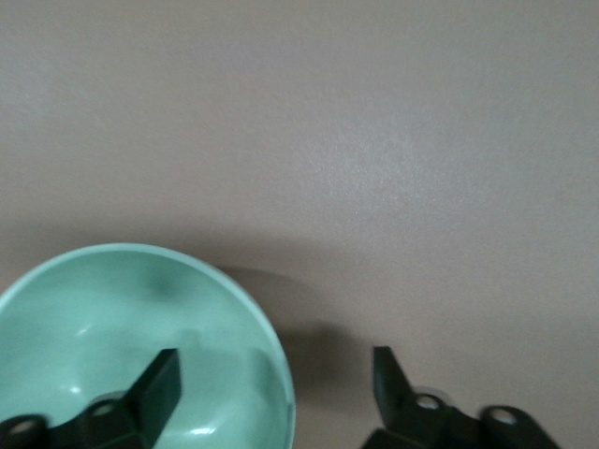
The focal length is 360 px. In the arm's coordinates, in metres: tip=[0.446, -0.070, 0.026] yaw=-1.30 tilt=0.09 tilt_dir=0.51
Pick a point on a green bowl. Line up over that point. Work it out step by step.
Green bowl: at (132, 347)
Going straight down, the gripper lands at: (279, 350)
Offset right in the image ≈ -0.079 m
Offset up in the image ≈ -0.005 m
Image right, in the arm's axes = (cos(yaw), sin(yaw)) = (cos(-1.30), sin(-1.30)) = (0.267, -0.964)
Image up, in the arm's axes = (-sin(yaw), cos(yaw)) = (0.964, 0.267)
Move = offset right * image right + offset up * image up = -0.079 * (0.267, -0.964) + (-0.005) * (0.964, 0.267) = (-0.026, 0.075) m
New position = tip + move = (0.446, -0.070) + (-0.026, 0.075) = (0.420, 0.005) m
Distance to move = sqrt((-0.026)^2 + 0.075^2) = 0.079 m
Already lined up (within 0.02 m)? 0.079 >= 0.02, so no
